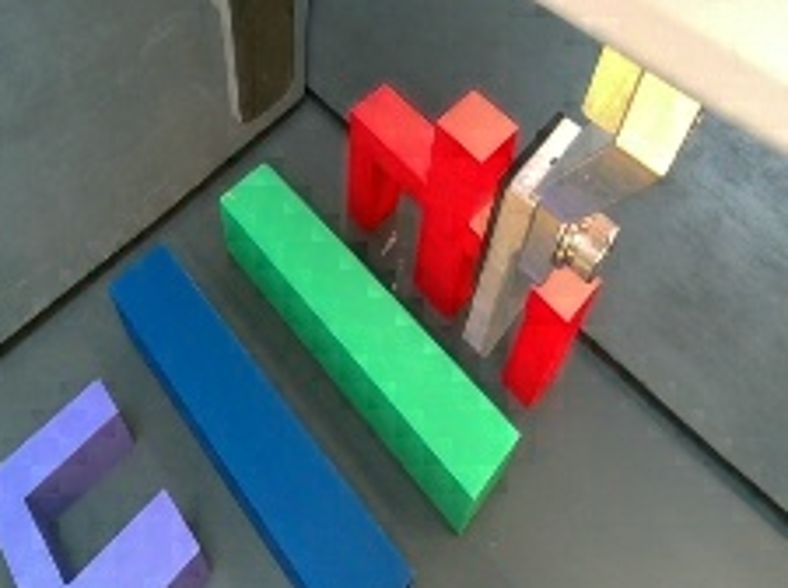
* **grip width for the long matte green bar-shaped block (cm):** 4.9
* **the long matte green bar-shaped block distance from lens (cm):** 27.1
